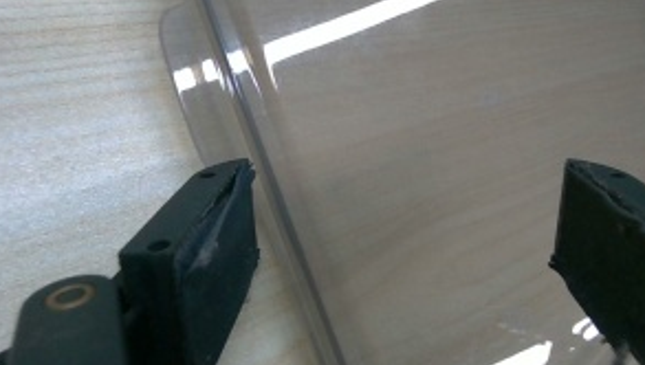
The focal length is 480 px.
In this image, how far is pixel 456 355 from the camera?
125 mm

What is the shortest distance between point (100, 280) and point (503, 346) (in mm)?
110

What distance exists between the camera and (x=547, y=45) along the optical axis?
0.196m

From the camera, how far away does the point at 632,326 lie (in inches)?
2.76

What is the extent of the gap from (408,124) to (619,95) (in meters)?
0.137

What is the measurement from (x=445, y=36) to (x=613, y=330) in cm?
11.9

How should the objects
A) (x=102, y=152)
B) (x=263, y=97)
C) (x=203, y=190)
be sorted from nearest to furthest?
(x=203, y=190) → (x=102, y=152) → (x=263, y=97)

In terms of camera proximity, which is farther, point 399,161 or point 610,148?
point 610,148

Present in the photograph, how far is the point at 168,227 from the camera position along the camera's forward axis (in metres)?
0.068

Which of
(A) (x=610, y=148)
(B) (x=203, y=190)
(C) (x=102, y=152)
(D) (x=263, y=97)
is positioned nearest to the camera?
(B) (x=203, y=190)

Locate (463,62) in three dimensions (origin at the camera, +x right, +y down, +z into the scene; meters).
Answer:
(0.051, -0.043, 0.166)

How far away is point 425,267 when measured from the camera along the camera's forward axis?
5.10 inches

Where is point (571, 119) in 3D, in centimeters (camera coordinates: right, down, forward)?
(10.3, -2.6, 18.6)

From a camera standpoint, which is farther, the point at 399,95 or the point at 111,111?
the point at 399,95

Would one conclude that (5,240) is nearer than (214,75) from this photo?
Yes

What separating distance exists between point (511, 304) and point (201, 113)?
0.337ft

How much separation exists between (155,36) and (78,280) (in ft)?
0.228

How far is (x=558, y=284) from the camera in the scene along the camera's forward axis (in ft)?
0.496

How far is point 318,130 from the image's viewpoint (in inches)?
5.02

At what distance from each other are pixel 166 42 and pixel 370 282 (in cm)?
7.7

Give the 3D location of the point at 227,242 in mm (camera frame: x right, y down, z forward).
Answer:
(-15, 9, 78)

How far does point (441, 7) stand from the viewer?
0.170 meters

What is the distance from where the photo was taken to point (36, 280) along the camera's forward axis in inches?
3.57
